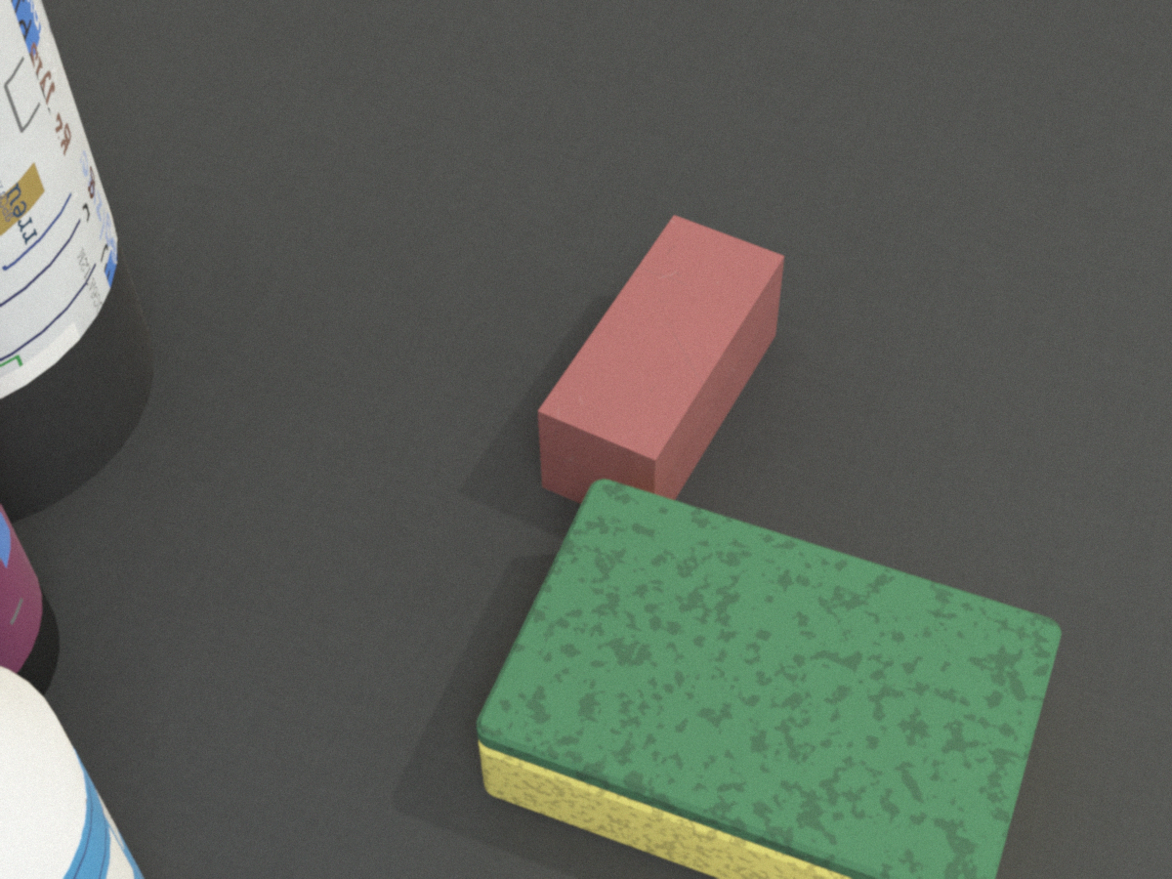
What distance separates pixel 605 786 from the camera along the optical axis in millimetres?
331

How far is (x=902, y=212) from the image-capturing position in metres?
0.454

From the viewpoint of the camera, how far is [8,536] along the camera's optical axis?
34.8 cm

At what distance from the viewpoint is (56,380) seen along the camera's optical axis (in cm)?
37.8

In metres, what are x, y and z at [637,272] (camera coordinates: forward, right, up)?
(0.404, 0.012, 0.038)

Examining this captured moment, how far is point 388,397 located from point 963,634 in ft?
0.493

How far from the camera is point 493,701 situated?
0.338 metres

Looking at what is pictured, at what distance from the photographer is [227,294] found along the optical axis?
1.443ft

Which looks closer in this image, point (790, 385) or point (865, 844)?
point (865, 844)

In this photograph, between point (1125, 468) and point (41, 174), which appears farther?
point (1125, 468)

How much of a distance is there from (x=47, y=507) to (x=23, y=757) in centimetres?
14.8

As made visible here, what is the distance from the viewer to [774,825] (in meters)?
0.322

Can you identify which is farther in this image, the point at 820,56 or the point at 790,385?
the point at 820,56

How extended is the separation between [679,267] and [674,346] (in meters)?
0.024

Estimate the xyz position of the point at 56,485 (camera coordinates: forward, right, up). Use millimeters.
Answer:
(398, -120, -11)

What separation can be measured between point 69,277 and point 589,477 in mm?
119

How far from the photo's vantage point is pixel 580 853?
13.74 inches
